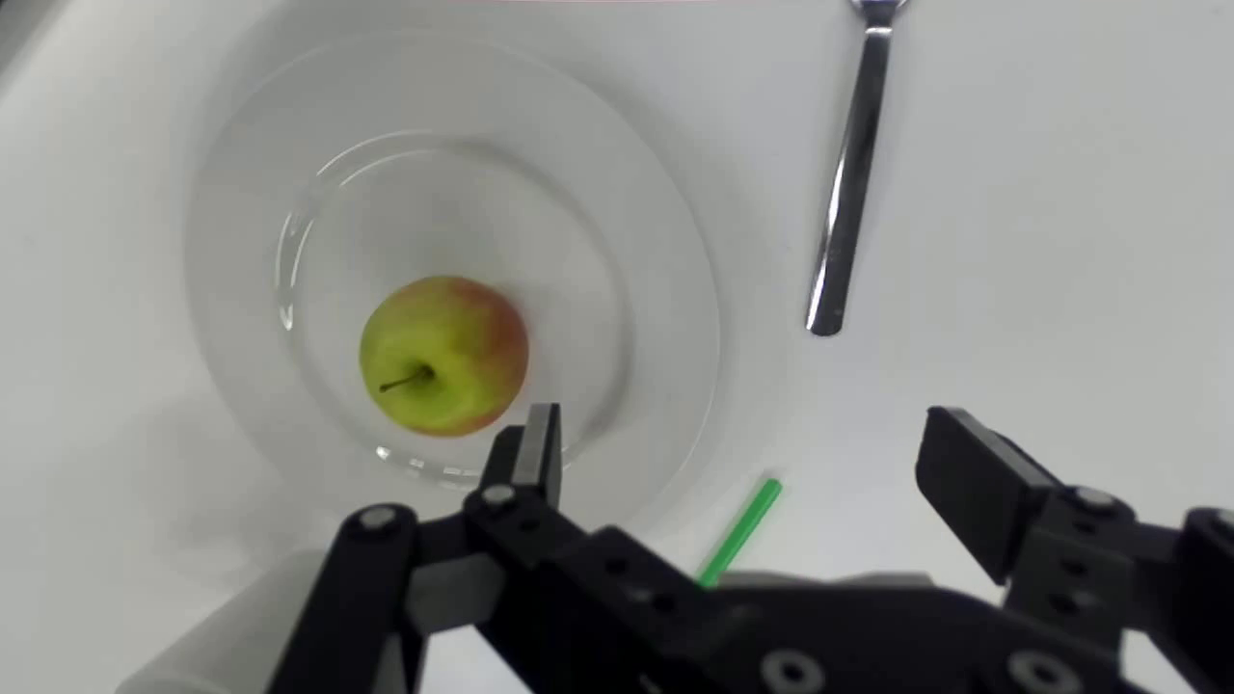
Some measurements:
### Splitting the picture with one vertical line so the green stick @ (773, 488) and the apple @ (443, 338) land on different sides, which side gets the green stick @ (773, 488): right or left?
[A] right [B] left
A

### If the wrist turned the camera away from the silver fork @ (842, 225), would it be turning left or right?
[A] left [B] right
A

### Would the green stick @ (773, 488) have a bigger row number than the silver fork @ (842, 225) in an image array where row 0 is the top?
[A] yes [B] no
A

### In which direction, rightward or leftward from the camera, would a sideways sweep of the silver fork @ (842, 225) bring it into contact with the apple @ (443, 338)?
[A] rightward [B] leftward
B

